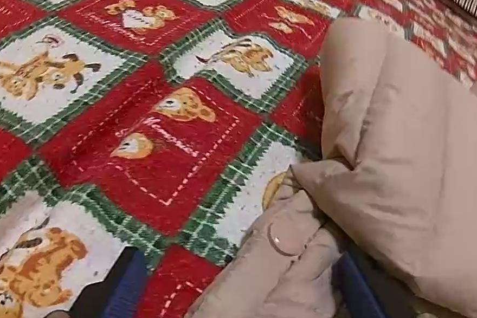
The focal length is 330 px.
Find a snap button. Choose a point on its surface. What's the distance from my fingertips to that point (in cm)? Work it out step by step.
Where the fingertips would meet: pixel (239, 250), depth ≈ 13.1 cm
Snap button: pixel (284, 237), depth ≈ 11.5 cm
Forward = object depth - fingertip depth = 11.5 - 13.1 = -1.6 cm
Right of the fingertips ≈ 1.6 cm
Down from the fingertips ≈ -0.8 cm
Straight-line distance = sqrt(forward^2 + right^2 + down^2) = sqrt((-1.6)^2 + 1.6^2 + (-0.8)^2) = 2.4 cm
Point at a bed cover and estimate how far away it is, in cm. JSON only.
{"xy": [37, 88], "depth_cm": 14.9}
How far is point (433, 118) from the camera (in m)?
0.137
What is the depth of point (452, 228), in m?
0.105
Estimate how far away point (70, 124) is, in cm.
14.1
